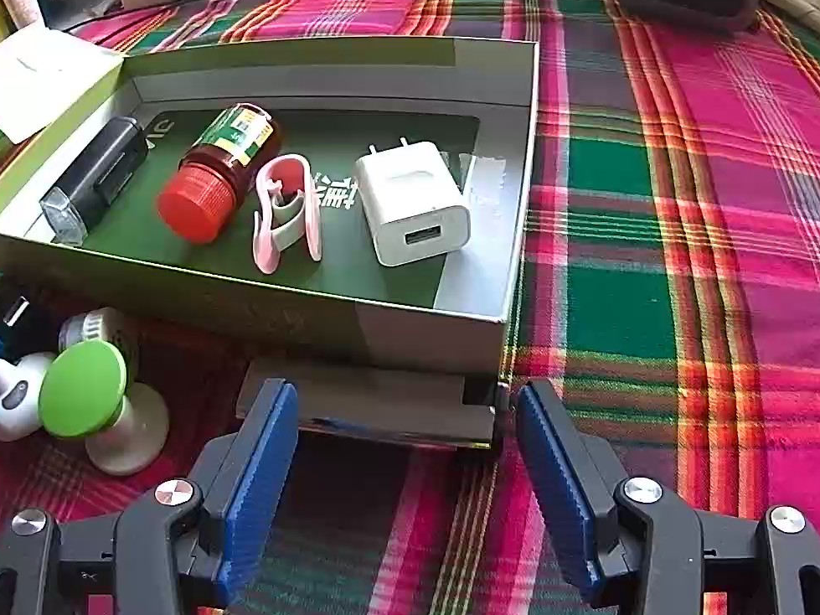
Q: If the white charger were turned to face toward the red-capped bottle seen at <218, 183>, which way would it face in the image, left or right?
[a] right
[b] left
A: b
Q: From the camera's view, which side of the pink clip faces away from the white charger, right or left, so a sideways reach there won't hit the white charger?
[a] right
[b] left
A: b
